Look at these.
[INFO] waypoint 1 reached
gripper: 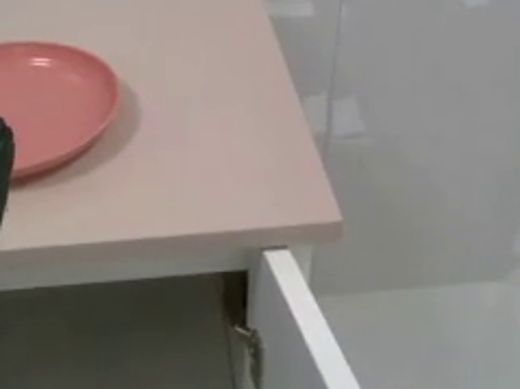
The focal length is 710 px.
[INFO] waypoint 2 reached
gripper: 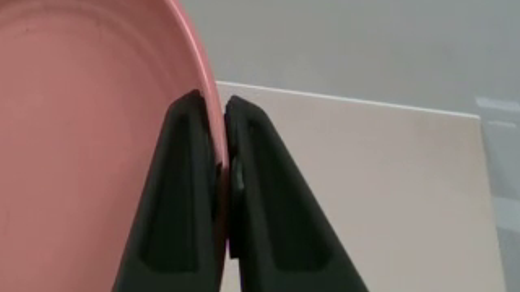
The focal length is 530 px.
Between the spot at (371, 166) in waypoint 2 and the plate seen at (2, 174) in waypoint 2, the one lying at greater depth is the spot at (371, 166) in waypoint 2.
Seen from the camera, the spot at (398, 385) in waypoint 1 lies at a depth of 3.9 ft.
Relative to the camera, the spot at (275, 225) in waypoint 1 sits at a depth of 1.4 ft.
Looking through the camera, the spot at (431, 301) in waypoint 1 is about 4.2 ft away.
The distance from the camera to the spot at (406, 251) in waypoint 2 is 1.7 ft.
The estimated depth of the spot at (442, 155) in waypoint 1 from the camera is 4.1 ft.
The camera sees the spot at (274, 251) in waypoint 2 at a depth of 0.3 ft.
